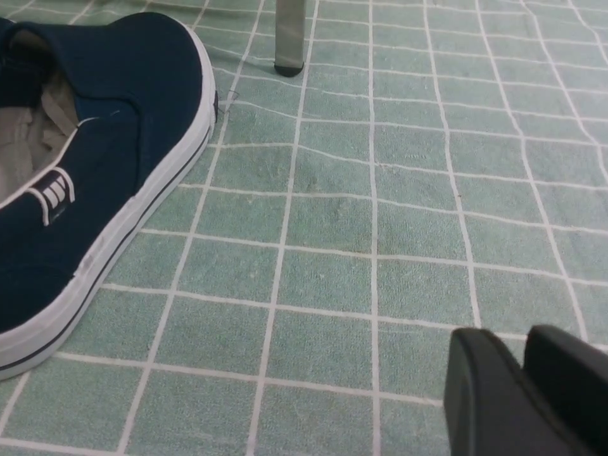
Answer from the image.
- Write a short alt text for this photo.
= Navy shoe on a green gridded surface
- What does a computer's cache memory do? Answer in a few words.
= Keeps frequently used data quickly accessible
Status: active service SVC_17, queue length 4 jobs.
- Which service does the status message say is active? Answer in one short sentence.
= The active service is SVC_17.
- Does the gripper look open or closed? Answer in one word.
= Closed
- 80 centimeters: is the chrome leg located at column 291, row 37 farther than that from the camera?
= no
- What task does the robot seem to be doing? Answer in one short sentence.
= It may be about to handle the dark blue shoe, though the task isn't clear from this view.
